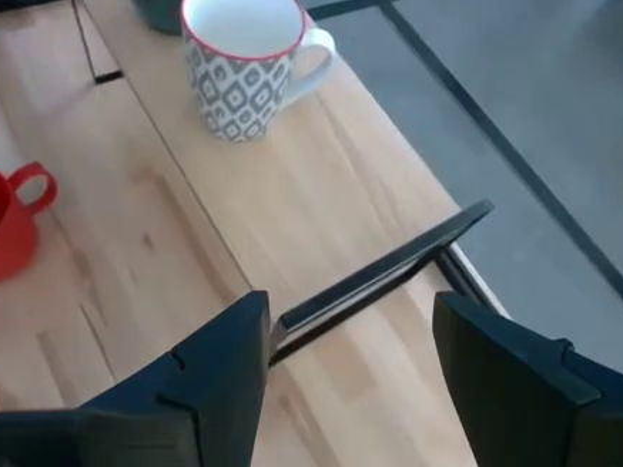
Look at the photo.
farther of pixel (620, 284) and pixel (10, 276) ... pixel (620, 284)
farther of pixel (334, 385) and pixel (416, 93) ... pixel (416, 93)
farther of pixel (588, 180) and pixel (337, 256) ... pixel (588, 180)
